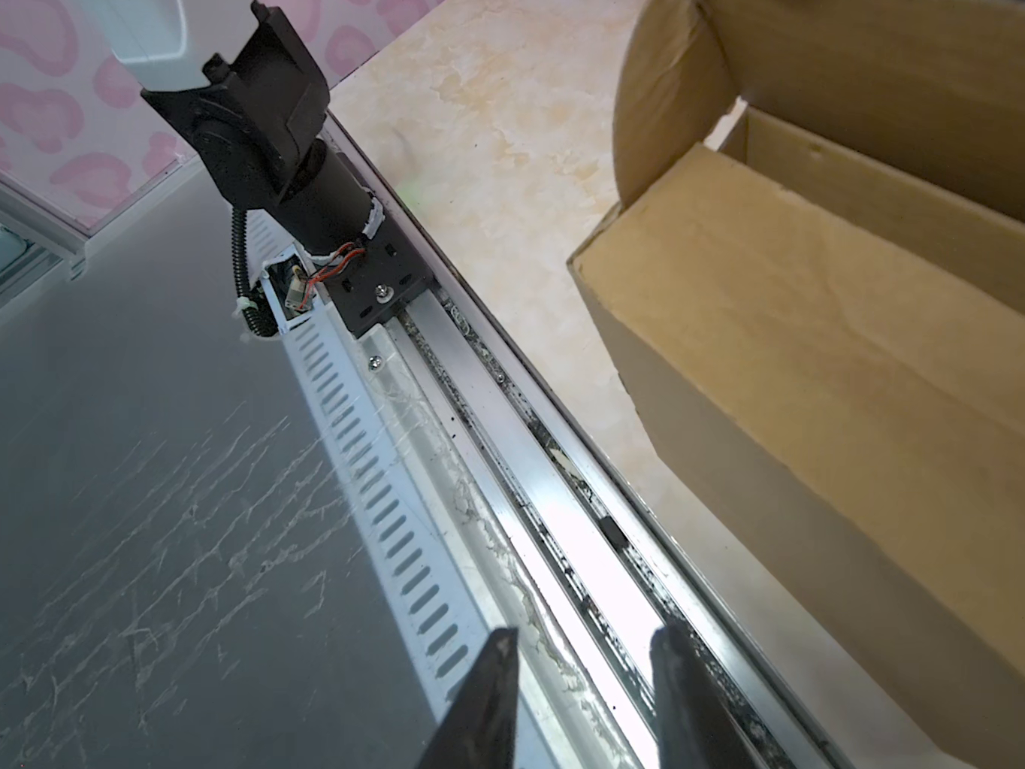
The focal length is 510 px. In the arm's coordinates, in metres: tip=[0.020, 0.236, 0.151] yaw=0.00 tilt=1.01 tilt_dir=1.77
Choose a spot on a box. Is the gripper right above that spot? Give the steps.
Box: at (948, 313)
Spot straight below the gripper: (687, 667)
Gap right in the picture ≈ 0.077 m
Gap up in the picture ≈ 0.054 m
Picture right, in the arm's axes = (cos(yaw), sin(yaw)) = (cos(0.00), sin(0.00)) = (1.000, 0.000)
Picture up, in the arm's axes = (-sin(yaw), cos(yaw)) = (0.000, 1.000)
Move = gap right · picture right + gap up · picture up = 0.077 · (1.000, 0.000) + 0.054 · (0.000, 1.000) = (0.077, 0.054) m
Goal = tip + move = (0.020, 0.236) + (0.077, 0.054) = (0.097, 0.290) m
Length of the move = √(0.077² + 0.054²) = 0.094 m
Lined up (within 0.02 m)? 0.094 ≥ 0.02, so no
